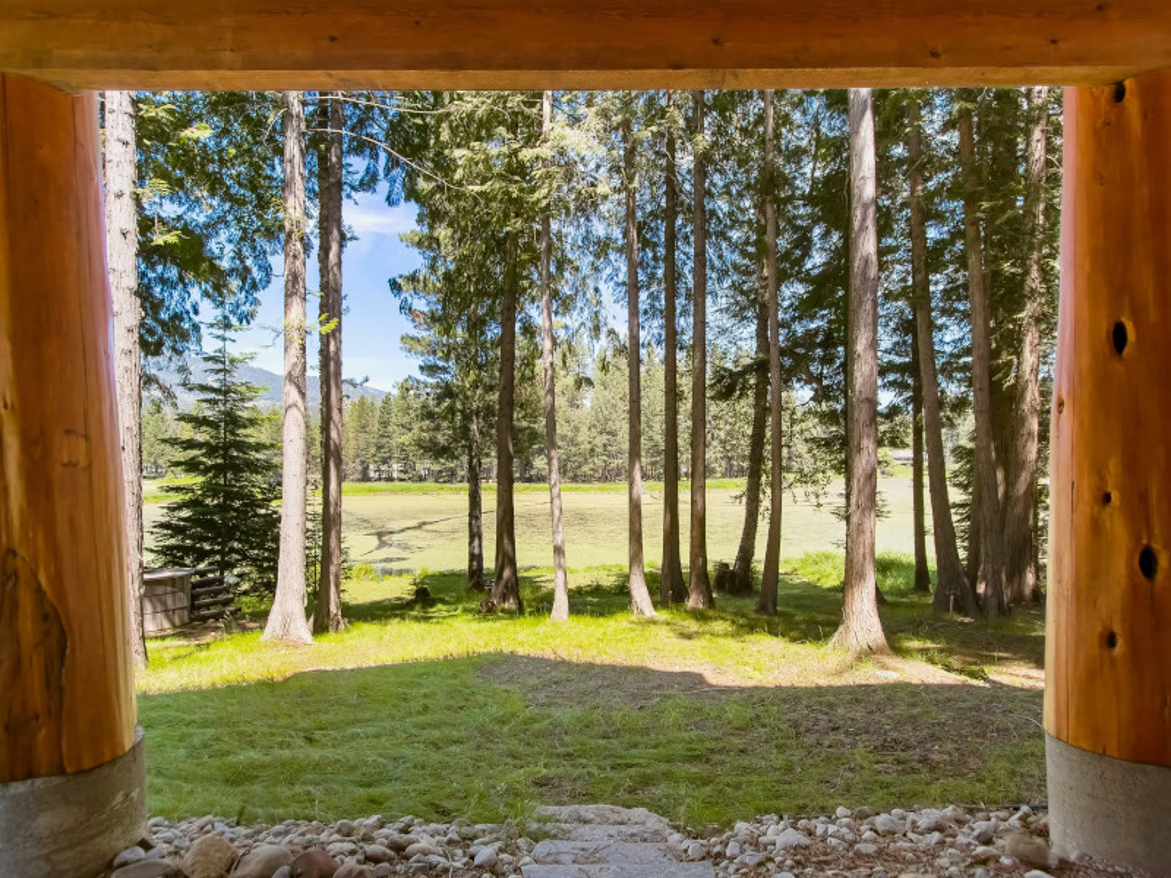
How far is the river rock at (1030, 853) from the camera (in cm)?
246.1
